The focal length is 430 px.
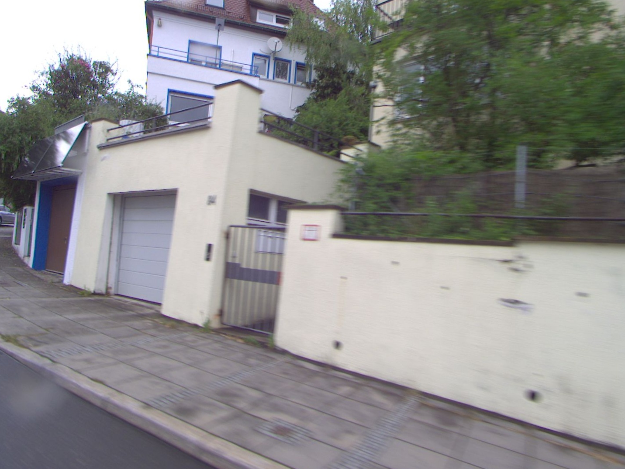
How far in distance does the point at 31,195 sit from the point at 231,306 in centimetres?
983

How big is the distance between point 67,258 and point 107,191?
1.97 m

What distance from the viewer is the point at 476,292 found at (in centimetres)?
458

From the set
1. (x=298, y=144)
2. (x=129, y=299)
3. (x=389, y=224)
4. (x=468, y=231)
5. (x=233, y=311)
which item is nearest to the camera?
(x=468, y=231)

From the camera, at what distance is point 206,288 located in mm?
6469

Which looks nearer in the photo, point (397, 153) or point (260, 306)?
point (260, 306)

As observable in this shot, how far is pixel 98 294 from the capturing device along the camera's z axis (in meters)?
8.47

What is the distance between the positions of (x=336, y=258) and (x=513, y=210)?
2061mm

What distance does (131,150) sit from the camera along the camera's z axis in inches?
326

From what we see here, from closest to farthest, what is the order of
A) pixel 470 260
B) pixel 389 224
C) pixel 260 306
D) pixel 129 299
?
pixel 470 260
pixel 389 224
pixel 260 306
pixel 129 299

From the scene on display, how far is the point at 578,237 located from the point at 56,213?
11.6 meters

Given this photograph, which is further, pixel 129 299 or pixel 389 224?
pixel 129 299

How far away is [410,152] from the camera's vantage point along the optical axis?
19.7 ft

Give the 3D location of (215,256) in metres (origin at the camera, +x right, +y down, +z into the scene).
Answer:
(-1.47, 0.33, 6.46)

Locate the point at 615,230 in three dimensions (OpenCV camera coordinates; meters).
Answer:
(3.05, -0.04, 4.52)

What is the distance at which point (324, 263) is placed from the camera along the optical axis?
17.9 feet

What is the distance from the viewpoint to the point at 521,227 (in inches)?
187

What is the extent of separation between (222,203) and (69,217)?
611cm

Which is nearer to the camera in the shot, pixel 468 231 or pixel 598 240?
pixel 598 240

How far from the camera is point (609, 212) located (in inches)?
181

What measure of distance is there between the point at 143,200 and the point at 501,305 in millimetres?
6796

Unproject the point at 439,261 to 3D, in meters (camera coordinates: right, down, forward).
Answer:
(1.39, 0.28, 4.80)

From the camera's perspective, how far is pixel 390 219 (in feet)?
17.6
